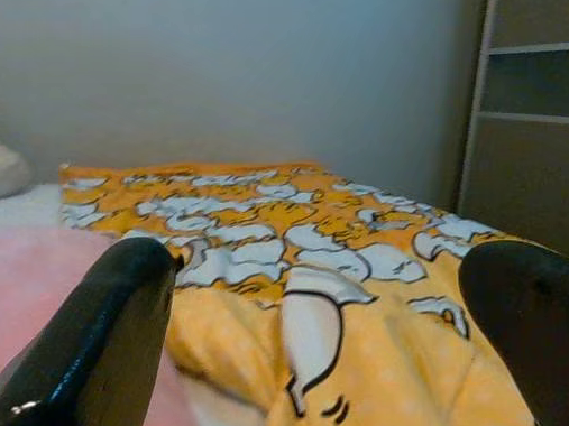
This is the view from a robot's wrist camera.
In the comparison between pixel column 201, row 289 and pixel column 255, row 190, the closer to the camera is pixel column 201, row 289.
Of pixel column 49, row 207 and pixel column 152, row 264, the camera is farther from pixel column 49, row 207.
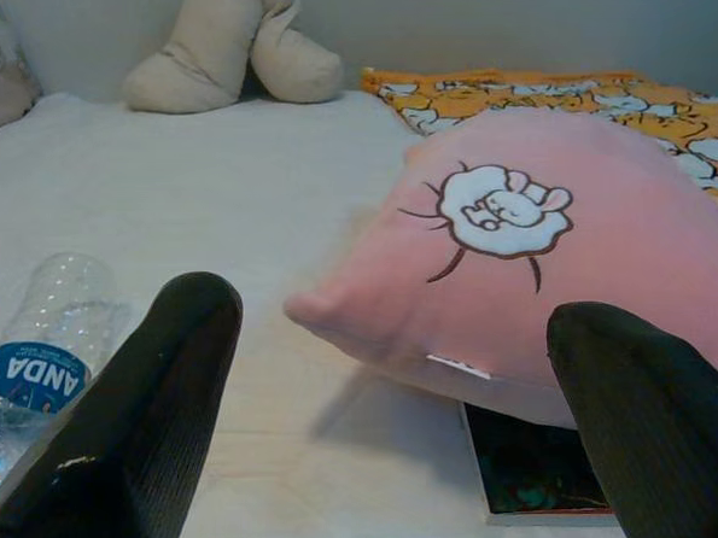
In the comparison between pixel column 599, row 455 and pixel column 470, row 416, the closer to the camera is pixel column 599, row 455.
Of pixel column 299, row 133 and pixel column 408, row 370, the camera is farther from pixel column 299, row 133.
